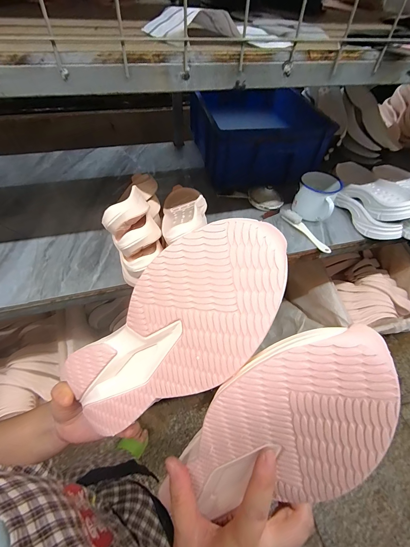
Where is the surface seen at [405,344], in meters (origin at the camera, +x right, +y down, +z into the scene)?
(1.148, 0.408, 1.543)

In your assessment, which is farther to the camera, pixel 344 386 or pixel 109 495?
pixel 109 495

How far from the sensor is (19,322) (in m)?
1.191

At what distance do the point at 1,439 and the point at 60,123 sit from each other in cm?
162.9

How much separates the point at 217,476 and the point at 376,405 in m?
0.142

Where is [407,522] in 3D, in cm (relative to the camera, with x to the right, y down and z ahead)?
(78.1, 96.1, 104.1)

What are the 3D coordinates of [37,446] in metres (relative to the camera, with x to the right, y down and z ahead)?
(-0.196, 0.202, 0.316)

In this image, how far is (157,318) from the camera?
0.207 metres

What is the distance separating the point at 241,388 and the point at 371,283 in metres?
1.232

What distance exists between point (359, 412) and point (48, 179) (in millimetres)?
959

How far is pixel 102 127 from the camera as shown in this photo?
58.78 inches

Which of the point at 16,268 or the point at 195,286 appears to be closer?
the point at 195,286

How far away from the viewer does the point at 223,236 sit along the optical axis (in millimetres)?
190

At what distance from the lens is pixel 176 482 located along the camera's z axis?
0.693ft

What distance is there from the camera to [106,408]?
0.240m

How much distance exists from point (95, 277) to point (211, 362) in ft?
1.492

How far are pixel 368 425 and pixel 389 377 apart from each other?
33mm

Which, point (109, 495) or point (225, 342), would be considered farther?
point (109, 495)

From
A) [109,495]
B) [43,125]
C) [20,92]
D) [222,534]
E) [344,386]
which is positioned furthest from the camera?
[43,125]

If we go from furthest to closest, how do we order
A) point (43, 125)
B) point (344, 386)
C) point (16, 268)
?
point (43, 125) > point (16, 268) > point (344, 386)

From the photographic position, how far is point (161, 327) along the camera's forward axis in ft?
0.680

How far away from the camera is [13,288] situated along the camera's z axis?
0.550 metres

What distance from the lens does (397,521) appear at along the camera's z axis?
1.049 metres
